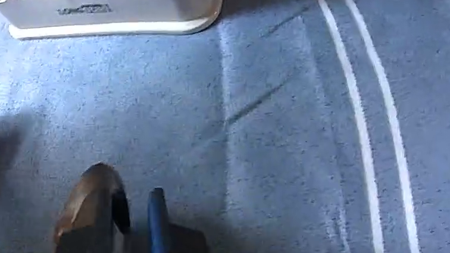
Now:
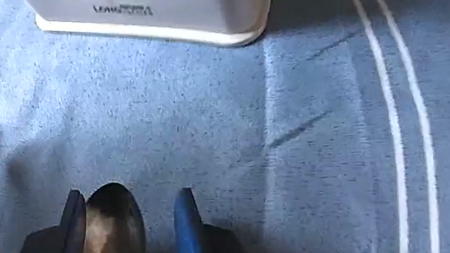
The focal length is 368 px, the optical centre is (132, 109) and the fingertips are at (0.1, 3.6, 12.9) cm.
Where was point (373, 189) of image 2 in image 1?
[336, 153]
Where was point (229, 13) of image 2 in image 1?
[180, 1]
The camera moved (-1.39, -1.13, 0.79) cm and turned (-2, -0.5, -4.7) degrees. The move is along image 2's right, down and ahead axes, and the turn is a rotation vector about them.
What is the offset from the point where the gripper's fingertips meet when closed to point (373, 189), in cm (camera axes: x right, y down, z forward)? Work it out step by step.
In image 1: (336, 153)
Lens distortion: too large to triangulate
Depth by eye ≈ 11.2 cm
Right of the camera ≈ 8.9 cm
Down from the camera ≈ 2.9 cm
Offset = (right, down, depth) − fingertips = (8.9, 2.9, 11.2) − (0.1, 3.6, 12.9) = (8.8, -0.7, -1.7) cm
Would closing now pinch that exact spot? no
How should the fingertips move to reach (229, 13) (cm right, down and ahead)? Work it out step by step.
In image 1: (180, 1)
Lens distortion: small
Corrected for the turn = (180, 1) rotated by (2, 0.5, 4.7) degrees = (193, -9)
Shift in x = 193 − 229 = -36 px
Pixels from centre = 193 − 132 = 61 px
Depth = (focal length × move right − pixels from centre × move ahead) / shift = (368 × (-1.39) − 61 × 0.79) / (-36) = (-511.52 − 48.19) / (-36) = -559.71 / (-36) = 15.5 cm
Right of the camera ≈ 4.3 cm
Down from the camera ≈ -4.3 cm
Offset = (right, down, depth) − fingertips = (4.3, -4.3, 15.5) − (0.1, 3.6, 12.9) = (4.2, -7.9, 2.6) cm
Would closing now pinch that exact spot? no
